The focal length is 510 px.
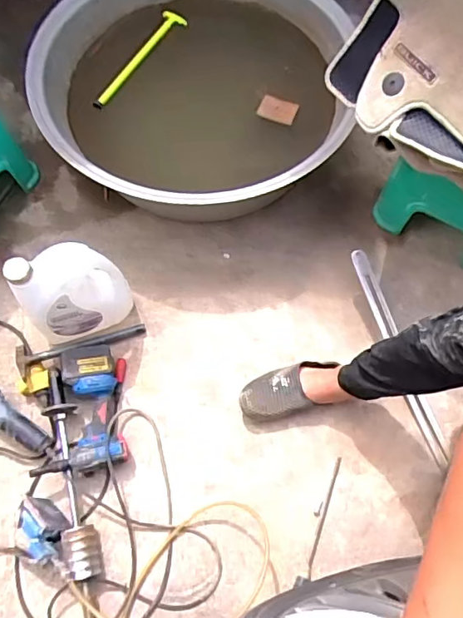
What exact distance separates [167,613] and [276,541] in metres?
0.273

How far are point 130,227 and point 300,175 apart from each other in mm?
505

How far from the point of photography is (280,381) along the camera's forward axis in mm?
1194

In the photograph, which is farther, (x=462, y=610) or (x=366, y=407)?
(x=366, y=407)

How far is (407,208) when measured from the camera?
4.419 feet

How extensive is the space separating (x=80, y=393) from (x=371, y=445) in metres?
0.699

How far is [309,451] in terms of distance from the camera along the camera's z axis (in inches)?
47.36

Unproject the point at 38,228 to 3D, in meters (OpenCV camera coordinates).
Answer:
(-0.541, -0.225, 1.465)

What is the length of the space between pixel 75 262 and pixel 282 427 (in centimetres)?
60.7

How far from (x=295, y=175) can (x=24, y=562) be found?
41.84 inches

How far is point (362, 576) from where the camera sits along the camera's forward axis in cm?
99.9

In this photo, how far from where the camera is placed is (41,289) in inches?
42.61

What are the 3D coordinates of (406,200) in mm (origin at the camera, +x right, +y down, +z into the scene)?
(462, -284, 1339)

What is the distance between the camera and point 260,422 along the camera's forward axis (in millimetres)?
1200

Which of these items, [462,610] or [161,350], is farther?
[161,350]

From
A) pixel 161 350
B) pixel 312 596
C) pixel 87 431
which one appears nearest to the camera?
pixel 312 596

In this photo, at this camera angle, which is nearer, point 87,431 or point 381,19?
point 381,19

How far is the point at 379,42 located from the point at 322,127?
498 millimetres

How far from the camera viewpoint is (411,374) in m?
0.969

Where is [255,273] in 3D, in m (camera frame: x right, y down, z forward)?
(0.067, -0.098, 1.411)

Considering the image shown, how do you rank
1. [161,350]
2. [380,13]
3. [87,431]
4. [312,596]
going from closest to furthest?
[312,596] < [380,13] < [87,431] < [161,350]

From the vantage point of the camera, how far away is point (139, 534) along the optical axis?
1.113 metres

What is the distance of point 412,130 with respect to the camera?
39.60 inches
